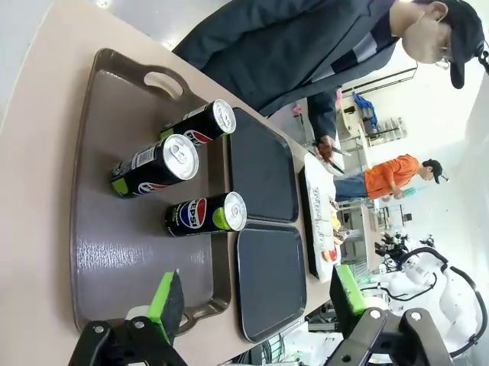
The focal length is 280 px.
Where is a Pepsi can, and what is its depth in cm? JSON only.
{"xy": [206, 123], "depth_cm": 36.8}
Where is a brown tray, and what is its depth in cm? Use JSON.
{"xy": [123, 251], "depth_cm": 33.4}
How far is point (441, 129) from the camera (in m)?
2.701
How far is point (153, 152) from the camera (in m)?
0.282
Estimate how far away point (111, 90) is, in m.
0.358
